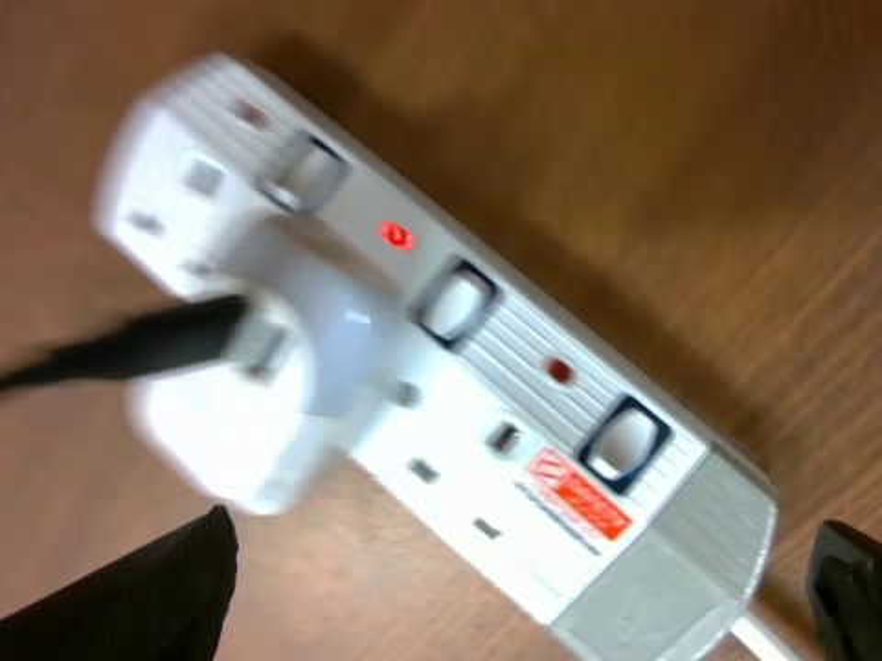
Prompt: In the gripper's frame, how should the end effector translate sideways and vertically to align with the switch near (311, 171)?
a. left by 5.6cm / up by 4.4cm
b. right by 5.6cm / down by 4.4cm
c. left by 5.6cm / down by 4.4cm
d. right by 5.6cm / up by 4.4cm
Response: a. left by 5.6cm / up by 4.4cm

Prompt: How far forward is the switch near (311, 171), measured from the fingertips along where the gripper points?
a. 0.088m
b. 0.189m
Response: a. 0.088m

